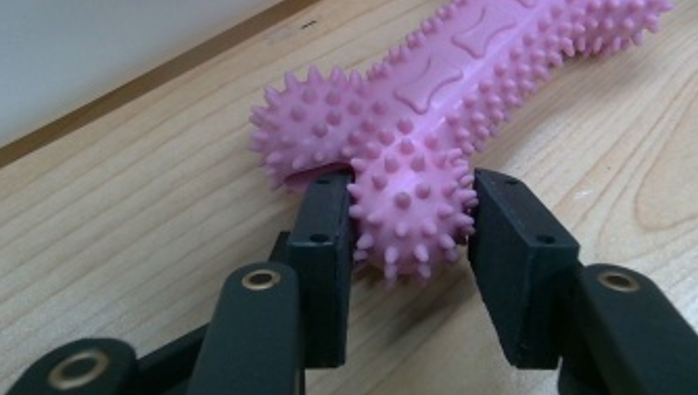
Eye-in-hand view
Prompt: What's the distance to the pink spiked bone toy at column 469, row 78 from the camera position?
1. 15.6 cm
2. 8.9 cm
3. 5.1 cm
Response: 2.

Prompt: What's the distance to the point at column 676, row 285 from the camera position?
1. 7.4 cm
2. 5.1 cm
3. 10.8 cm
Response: 3.

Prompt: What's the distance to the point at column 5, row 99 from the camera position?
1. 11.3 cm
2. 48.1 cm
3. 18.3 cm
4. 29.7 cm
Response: 1.

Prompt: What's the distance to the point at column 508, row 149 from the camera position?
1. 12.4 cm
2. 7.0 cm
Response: 1.

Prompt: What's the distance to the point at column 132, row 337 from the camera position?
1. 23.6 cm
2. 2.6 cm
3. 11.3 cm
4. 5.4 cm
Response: 3.

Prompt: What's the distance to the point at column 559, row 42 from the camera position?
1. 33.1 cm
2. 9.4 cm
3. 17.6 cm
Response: 2.

